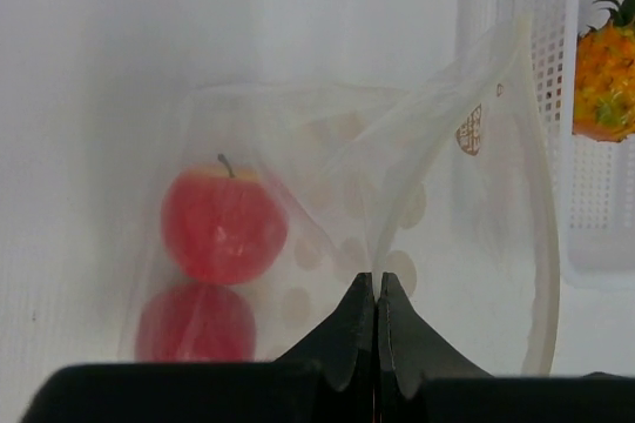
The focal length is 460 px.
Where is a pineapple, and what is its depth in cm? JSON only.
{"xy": [623, 69], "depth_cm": 41.6}
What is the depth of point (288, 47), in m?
0.359
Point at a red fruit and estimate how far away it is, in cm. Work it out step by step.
Location: (191, 322)
Opposite edges: (140, 322), (254, 322)
Span in the image = 254 - 140 = 114 px
Actual span: about 7.8 cm
Distance from the camera = focal length * actual span / span in the image = 460 * 7.8 / 114 = 31.5 cm
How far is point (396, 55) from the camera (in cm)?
40.8
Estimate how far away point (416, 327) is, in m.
0.097
